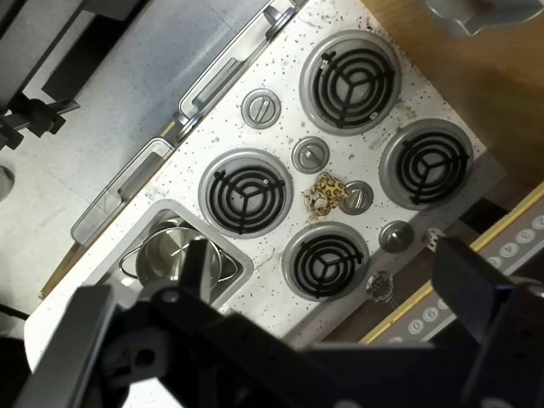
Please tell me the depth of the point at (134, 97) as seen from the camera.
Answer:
~1.061 m.
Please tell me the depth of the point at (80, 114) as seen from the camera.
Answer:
~1.051 m.
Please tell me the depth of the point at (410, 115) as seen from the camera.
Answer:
~0.577 m.
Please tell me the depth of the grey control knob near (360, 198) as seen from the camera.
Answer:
~0.609 m.
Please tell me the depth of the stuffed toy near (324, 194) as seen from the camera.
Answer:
~0.603 m.
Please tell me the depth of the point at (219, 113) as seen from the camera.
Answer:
~0.538 m.
